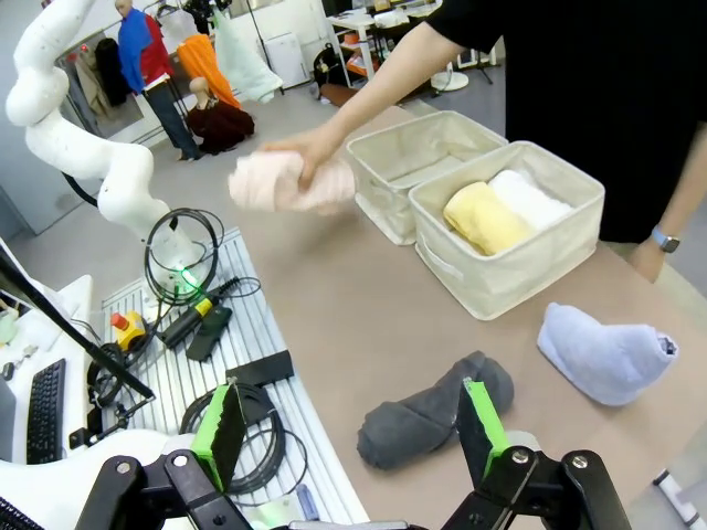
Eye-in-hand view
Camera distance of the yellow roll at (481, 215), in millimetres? 663 millimetres
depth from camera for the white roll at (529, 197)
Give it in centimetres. 68.7 centimetres
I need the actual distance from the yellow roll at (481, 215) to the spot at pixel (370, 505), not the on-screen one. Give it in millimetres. 491 millimetres
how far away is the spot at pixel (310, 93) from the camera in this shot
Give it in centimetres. 382.1 centimetres
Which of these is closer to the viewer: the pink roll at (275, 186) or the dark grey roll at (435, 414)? the dark grey roll
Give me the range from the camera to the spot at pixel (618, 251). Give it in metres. 0.717 metres
